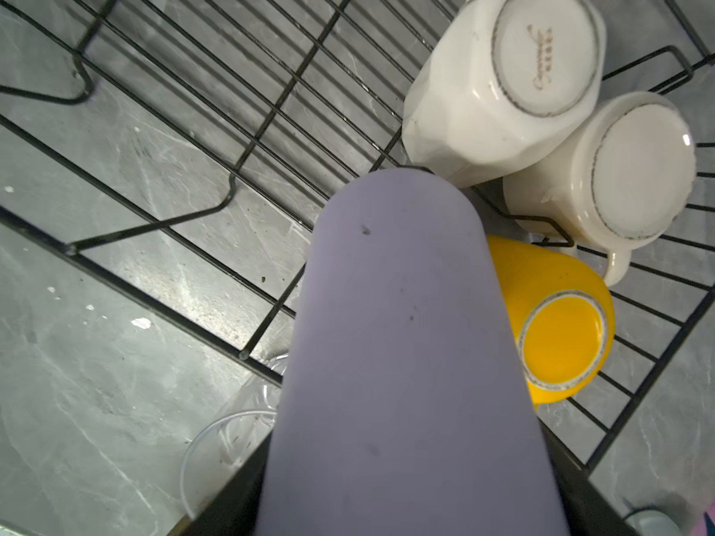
the point at (334, 371) observed depth: 6.9 cm
the point at (341, 286) z-depth: 8.3 cm
sensor-to-point at (556, 197) distance: 16.0 cm
the point at (132, 175) observed depth: 25.0 cm
the point at (292, 25)/the point at (465, 82) farther from lens: The point at (292, 25)
camera-to-point at (666, 108) distance: 13.3 cm
distance from the point at (334, 371) to the point at (465, 82): 11.3 cm
range the point at (666, 108) to the point at (132, 175): 34.7 cm
